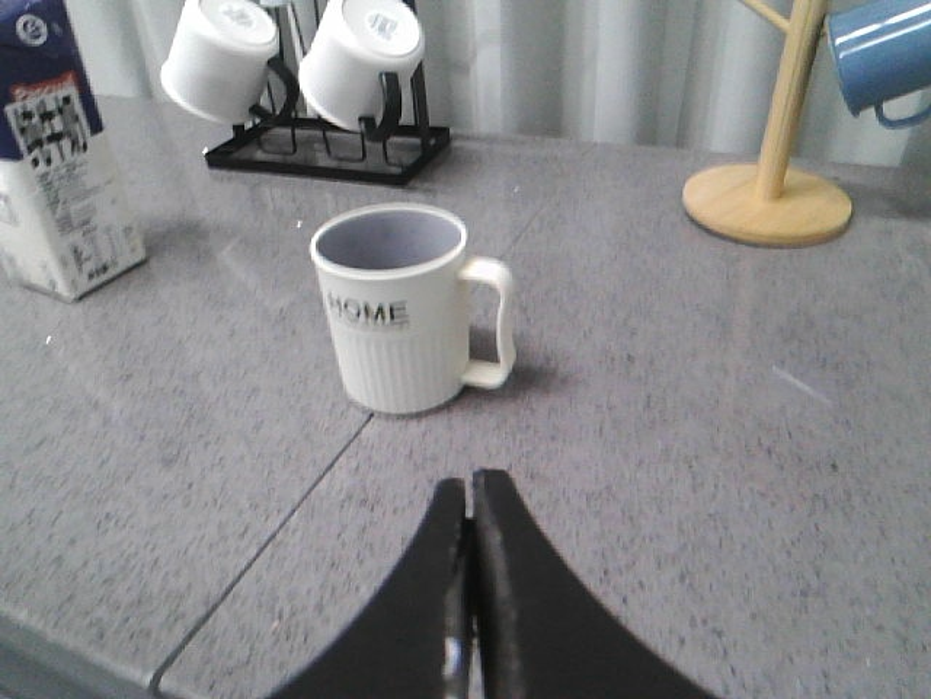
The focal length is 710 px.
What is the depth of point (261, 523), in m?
0.347
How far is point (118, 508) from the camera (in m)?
0.360
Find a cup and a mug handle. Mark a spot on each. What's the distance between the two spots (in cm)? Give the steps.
Cup: at (396, 273), depth ≈ 35.0 cm
Mug handle: at (483, 374), depth ≈ 41.0 cm
Difference across the image ≈ 7.0 cm
Depth difference = 41.0 − 35.0 = 6.0 cm
Straight-line distance = √(difference across the image² + depth difference²) = √(7.0² + 6.0²) = 9.2 cm
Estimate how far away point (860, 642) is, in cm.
28.4
